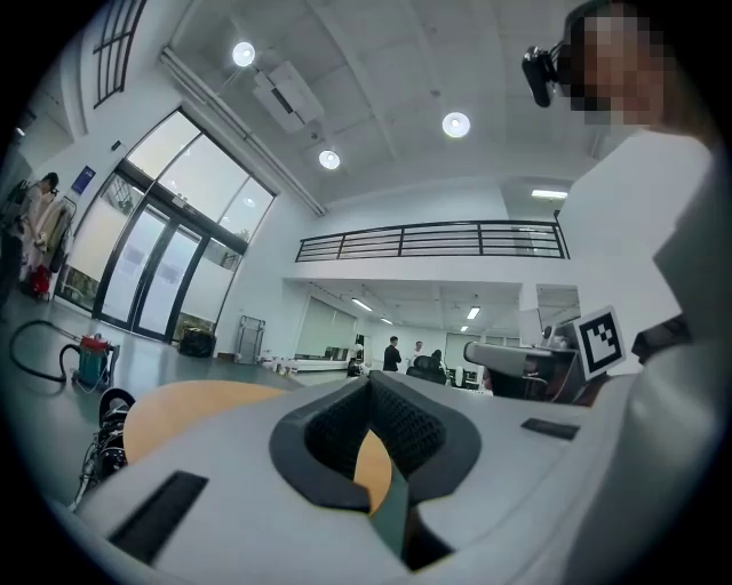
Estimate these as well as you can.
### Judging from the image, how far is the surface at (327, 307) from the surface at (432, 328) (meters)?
4.05

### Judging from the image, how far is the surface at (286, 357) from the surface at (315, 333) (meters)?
1.35

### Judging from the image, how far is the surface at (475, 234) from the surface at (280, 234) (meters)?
4.39

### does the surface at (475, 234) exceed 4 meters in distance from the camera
no

